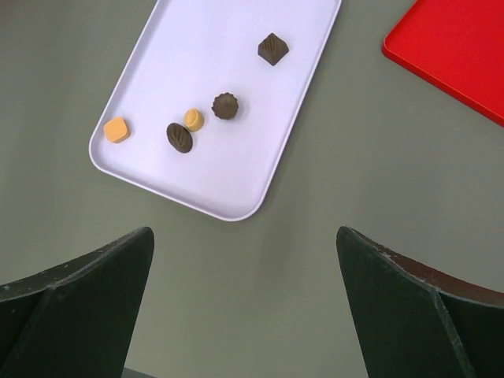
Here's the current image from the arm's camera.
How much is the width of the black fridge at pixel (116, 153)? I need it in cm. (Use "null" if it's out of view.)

null

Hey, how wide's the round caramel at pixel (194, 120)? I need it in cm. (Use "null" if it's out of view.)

Close to 2.2 cm.

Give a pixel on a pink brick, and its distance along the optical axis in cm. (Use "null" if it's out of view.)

null

